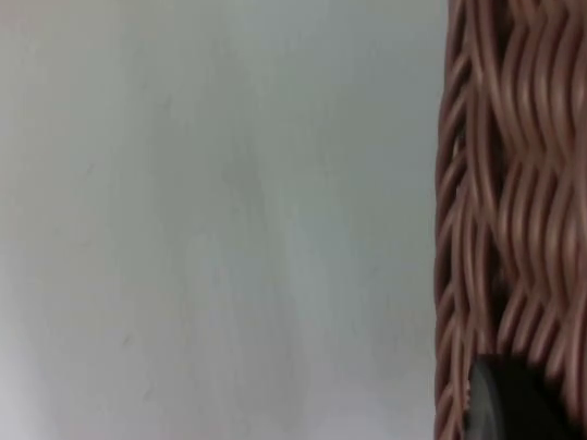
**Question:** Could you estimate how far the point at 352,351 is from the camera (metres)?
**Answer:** 0.266 meters

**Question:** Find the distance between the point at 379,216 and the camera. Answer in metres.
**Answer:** 0.270 meters

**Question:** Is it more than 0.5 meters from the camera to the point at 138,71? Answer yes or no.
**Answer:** No

